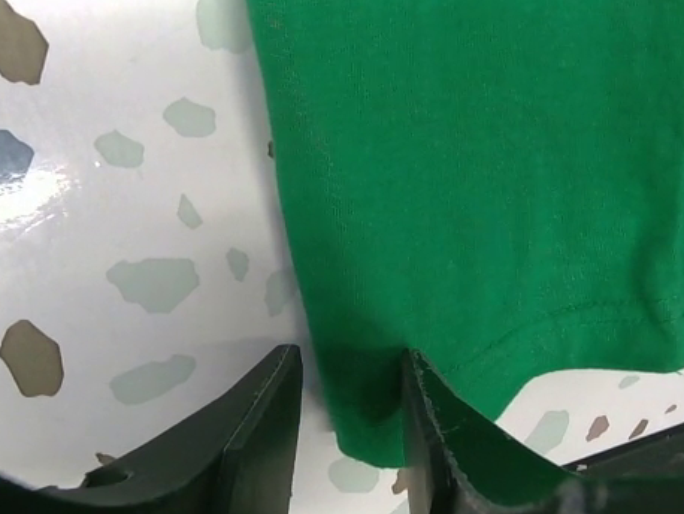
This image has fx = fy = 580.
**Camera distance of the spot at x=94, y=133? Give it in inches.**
About 5in.

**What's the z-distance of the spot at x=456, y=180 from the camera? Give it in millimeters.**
About 151mm.

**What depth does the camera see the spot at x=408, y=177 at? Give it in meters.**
About 0.15m.

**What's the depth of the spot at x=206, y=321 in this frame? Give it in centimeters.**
About 15cm.

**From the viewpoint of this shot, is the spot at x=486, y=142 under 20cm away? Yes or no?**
Yes.

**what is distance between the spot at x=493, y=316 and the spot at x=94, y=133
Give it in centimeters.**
About 11cm.

